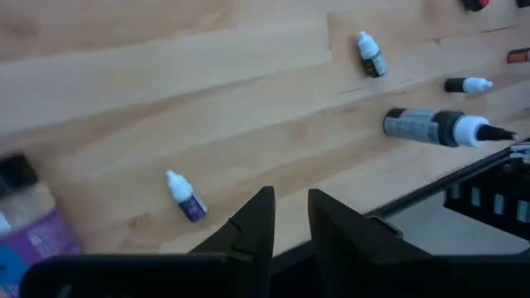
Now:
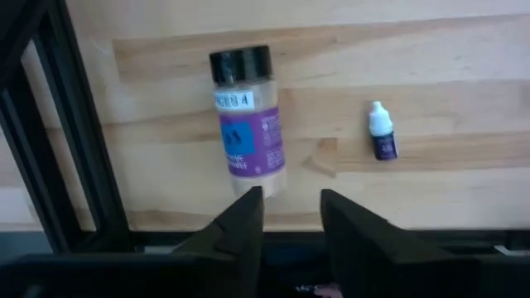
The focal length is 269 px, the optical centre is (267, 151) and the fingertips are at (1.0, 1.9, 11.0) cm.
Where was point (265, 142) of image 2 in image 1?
[42, 256]
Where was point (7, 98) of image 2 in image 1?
out of view
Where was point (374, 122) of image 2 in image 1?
[174, 190]
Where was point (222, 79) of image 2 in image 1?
out of view
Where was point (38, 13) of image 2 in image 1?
out of view
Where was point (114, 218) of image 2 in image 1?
out of view
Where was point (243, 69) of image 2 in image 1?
out of view
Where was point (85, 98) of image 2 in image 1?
out of view
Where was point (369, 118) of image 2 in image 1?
[169, 188]
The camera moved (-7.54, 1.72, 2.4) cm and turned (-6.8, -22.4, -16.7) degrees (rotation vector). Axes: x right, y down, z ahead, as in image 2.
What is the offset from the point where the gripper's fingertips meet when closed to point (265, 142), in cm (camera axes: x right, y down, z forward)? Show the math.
Match in image 1: (42, 256)
Lens distortion: small
Corrected for the turn = (42, 256) rotated by (6.8, 22.4, 16.7) degrees = (173, 164)
Parallax in x = 173 - 265 = -92 px
Pixels from centre = 173 - 267 = -94 px
Depth = (focal length * move right - pixels from centre * move ahead) / parallax = (269 * (-7.54) - (-94) * 2.4) / (-92) = (-2028.26 - (-225.6)) / (-92) = -1802.66 / (-92) = 19.6 cm
Right of the camera = (x - centre x) * depth / focal length = (265 - 267) * 19.6 / 269 = -0.1 cm
Down from the camera = (y - centre y) * depth / focal length = (142 - 151) * 19.6 / 269 = -0.7 cm
From the fingertips = (right, down, depth) - fingertips = (-0.1, -0.7, 19.6) - (1.0, 1.9, 11.0) = (-1.1, -2.6, 8.6) cm
Between the fingers? no
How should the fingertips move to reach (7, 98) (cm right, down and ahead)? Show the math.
Match in image 1: out of view, so can't triangulate
Estimated depth: about 21.7 cm
Right of the camera: about -21.2 cm
Down from the camera: about -4.4 cm
From the fingertips = (right, down, depth) - fingertips = (-21.2, -4.4, 21.7) - (1.0, 1.9, 11.0) = (-22.2, -6.3, 10.7) cm
Between the fingers? no
